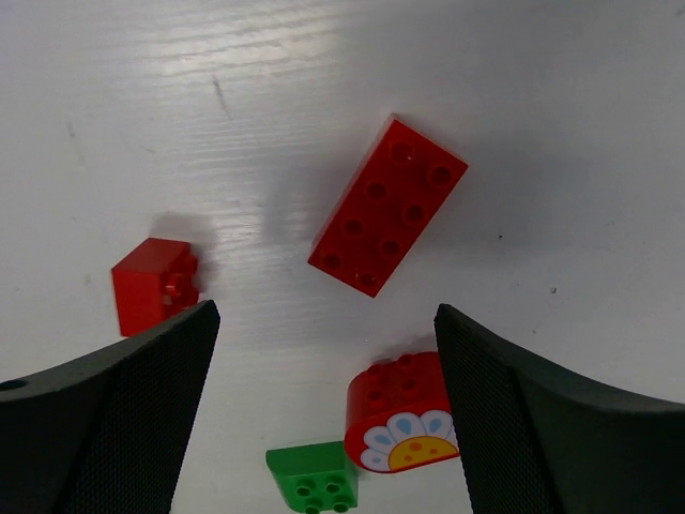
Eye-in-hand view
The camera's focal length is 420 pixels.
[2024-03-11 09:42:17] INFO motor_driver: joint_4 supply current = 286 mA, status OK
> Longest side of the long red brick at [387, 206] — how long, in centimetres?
About 6.2 cm.
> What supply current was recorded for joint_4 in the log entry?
The recorded supply current for joint_4 was 286 mA.
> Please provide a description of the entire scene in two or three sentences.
Several toy building bricks lie on a pale, slightly shiny surface: three are red, one of them decorated with a flower, and one is green. Two dark gripper fingers extend into view from the lower left and lower right corners. The lighting is rather dim, with a soft glare towards the upper left.
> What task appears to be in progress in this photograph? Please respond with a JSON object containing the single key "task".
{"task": "picking up or sorting toy building bricks with a gripper"}
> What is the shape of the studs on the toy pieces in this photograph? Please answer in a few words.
Round, like short cylinders.
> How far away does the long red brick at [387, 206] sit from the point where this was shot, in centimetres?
About 14.9 cm.
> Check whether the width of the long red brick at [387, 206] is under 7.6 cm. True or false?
True.
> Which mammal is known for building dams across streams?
The beaver is known for building dams across streams.
